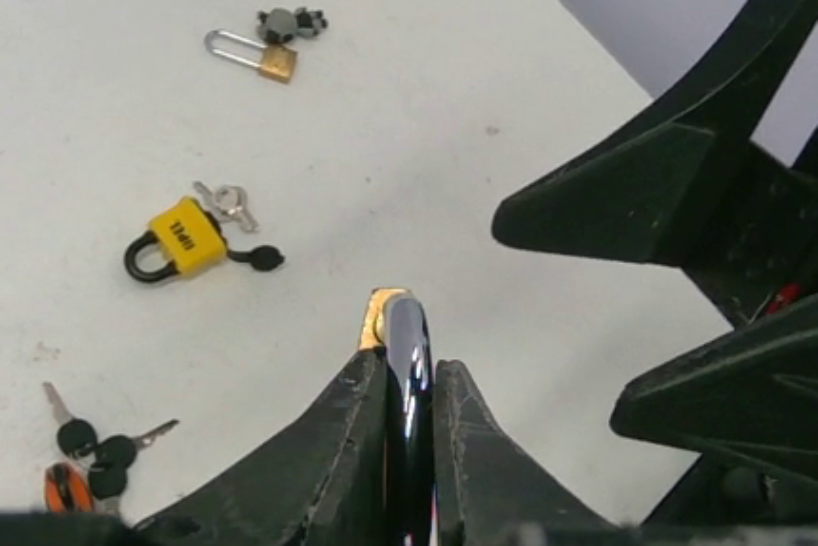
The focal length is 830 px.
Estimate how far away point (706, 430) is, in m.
0.192
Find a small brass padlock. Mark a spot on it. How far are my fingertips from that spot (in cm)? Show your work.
Where the fingertips would meet: pixel (412, 372), depth: about 14.9 cm
Small brass padlock: pixel (274, 67), depth: about 67.3 cm
Forward = object depth - fingertip depth = 67.3 - 14.9 = 52.4 cm
Right of the fingertips: about -13.0 cm
Down from the fingertips: about -19.0 cm
Distance = sqrt(forward^2 + right^2 + down^2) = sqrt(52.4^2 + (-13.0)^2 + (-19.0)^2) = 57.2 cm
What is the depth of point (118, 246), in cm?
57.3
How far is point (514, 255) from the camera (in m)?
0.677
